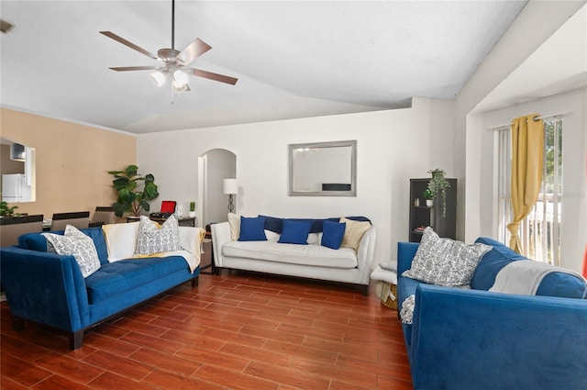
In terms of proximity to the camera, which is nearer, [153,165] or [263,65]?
[263,65]

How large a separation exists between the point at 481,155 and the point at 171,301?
4041 mm

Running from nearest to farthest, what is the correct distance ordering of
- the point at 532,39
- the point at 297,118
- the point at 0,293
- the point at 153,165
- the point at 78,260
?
the point at 532,39
the point at 78,260
the point at 0,293
the point at 297,118
the point at 153,165

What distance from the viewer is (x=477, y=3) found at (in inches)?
75.2

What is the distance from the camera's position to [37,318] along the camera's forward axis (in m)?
2.21

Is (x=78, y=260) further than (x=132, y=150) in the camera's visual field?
No

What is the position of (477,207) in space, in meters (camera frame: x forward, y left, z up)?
(3.39, -2.30, -0.16)

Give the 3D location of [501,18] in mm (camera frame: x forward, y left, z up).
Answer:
(2080, -1595, 1352)

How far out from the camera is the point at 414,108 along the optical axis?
13.2 feet

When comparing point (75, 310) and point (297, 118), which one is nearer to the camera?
point (75, 310)

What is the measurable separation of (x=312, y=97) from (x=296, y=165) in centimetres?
124

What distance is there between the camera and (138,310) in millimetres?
2789

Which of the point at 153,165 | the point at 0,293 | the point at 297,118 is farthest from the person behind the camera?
the point at 153,165

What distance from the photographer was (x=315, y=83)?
3.89 m

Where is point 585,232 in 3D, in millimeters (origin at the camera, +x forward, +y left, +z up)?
(2285, -2463, -317)

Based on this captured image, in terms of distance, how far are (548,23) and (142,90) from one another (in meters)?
5.38

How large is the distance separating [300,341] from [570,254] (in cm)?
249

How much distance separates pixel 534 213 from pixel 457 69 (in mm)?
1693

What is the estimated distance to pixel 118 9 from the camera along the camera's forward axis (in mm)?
2846

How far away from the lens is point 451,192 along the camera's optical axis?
355 cm

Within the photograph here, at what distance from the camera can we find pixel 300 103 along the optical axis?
16.3 ft

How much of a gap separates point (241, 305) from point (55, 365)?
4.96 feet

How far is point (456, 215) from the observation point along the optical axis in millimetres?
3635
